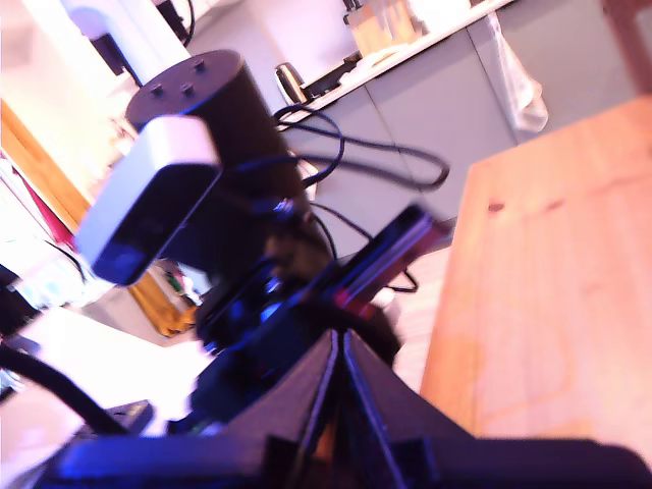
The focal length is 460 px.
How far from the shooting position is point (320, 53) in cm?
255.7

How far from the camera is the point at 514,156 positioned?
731 millimetres

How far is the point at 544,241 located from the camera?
0.480m

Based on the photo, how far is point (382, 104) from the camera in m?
2.078

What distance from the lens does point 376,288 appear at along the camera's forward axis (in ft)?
0.595

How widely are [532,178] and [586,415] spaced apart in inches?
16.05

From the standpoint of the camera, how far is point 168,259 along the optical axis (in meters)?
0.218

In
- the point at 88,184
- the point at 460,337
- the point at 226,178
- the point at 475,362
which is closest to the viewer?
the point at 226,178

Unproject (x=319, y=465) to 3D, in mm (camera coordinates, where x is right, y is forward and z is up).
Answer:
(-3, 95, -45)

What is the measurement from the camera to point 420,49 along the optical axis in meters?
1.882

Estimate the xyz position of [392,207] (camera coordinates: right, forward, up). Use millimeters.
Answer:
(303, 2334, 201)

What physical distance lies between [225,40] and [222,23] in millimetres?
83

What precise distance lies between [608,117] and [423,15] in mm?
1775

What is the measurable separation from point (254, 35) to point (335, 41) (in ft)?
1.505

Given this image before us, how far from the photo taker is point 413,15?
223.5 cm

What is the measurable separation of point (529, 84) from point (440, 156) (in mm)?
477

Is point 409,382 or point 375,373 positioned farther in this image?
point 409,382

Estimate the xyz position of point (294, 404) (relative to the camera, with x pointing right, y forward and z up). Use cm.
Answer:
(-0.7, 8.8, -3.0)

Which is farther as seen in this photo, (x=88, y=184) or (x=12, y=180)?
(x=88, y=184)

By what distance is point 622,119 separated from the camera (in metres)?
0.641

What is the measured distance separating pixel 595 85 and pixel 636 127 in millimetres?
1317

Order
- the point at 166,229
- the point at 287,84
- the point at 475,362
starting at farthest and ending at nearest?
the point at 287,84 > the point at 475,362 > the point at 166,229

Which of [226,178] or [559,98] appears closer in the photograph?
[226,178]
